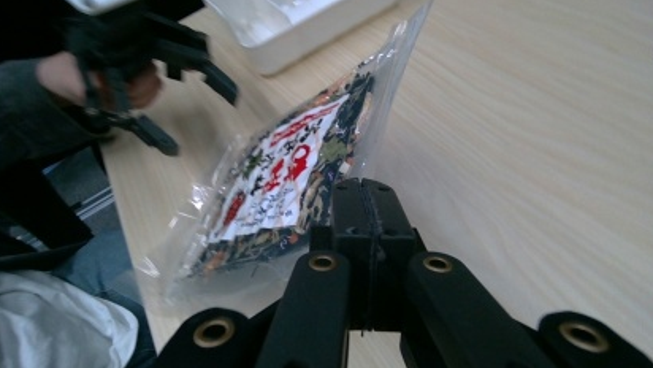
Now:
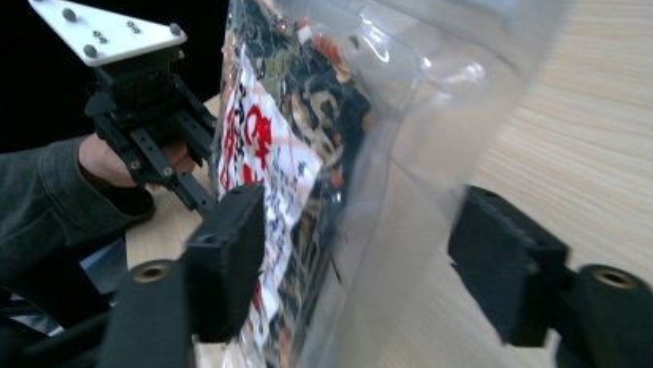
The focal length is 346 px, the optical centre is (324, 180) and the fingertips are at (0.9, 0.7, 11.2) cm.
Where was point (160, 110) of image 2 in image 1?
[136, 49]
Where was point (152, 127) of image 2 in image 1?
[127, 66]
